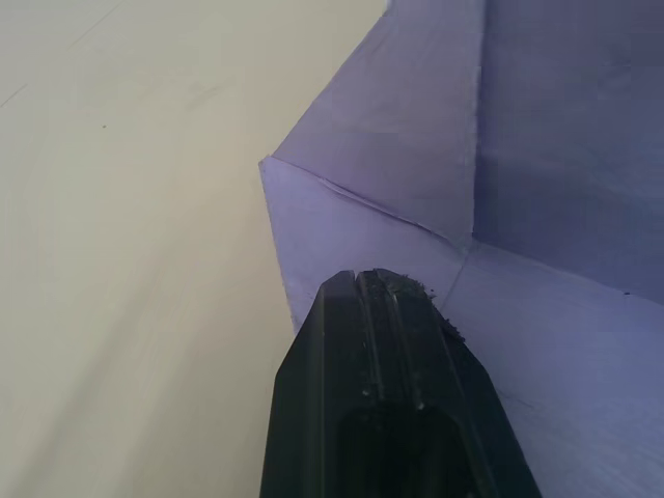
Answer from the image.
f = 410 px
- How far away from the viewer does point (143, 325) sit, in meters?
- Around 0.127 meters.
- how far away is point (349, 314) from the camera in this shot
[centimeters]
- Approximately 6.9 centimeters.
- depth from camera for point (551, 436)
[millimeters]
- Estimated at 81 millimeters.
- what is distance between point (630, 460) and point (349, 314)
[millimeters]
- 61 millimeters or so.
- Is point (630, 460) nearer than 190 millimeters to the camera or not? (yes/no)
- yes
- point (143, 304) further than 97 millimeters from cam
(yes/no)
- yes
